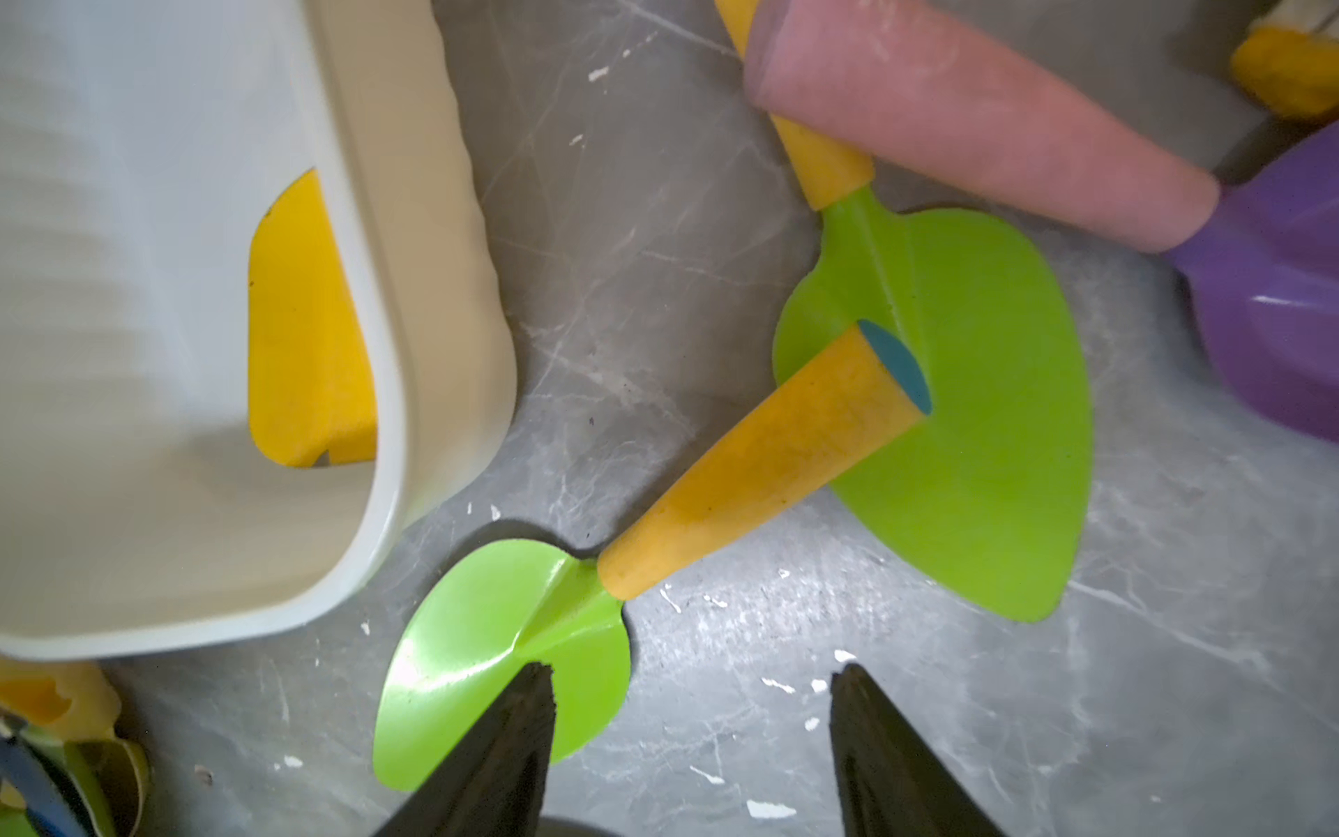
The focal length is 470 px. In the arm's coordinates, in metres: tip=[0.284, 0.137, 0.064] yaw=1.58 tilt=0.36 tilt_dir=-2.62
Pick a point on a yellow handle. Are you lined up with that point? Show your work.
Yellow handle: pixel (839, 411)
Spot straight below the gripper: (712, 558)
Gap right in the image ≈ 0.031 m
Gap up in the image ≈ 0.051 m
Image right, in the arm's axes = (cos(yaw), sin(yaw)) = (cos(1.58), sin(1.58)) = (-0.009, 1.000)
Image up, in the arm's axes = (-sin(yaw), cos(yaw)) = (-1.000, -0.009)
Move = gap right × image right + gap up × image up = 0.031 × (-0.009, 1.000) + 0.051 × (-1.000, -0.009) = (-0.051, 0.031) m
Goal = tip + move = (0.284, 0.137) + (-0.051, 0.031) = (0.233, 0.168) m
Length of the move = √((-0.051)² + 0.031²) = 0.060 m
Lined up (within 0.02 m)? 0.060 ≥ 0.02, so no
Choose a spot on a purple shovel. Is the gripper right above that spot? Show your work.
Purple shovel: pixel (886, 74)
Spot straight below the gripper: (712, 558)
Gap right in the image ≈ 0.036 m
Gap up in the image ≈ 0.111 m
Image right, in the arm's axes = (cos(yaw), sin(yaw)) = (cos(1.58), sin(1.58)) = (-0.009, 1.000)
Image up, in the arm's axes = (-sin(yaw), cos(yaw)) = (-1.000, -0.009)
Move = gap right × image right + gap up × image up = 0.036 × (-0.009, 1.000) + 0.111 × (-1.000, -0.009) = (-0.111, 0.035) m
Goal = tip + move = (0.284, 0.137) + (-0.111, 0.035) = (0.173, 0.172) m
Length of the move = √((-0.111)² + 0.035²) = 0.116 m
Lined up (within 0.02 m)? 0.116 ≥ 0.02, so no
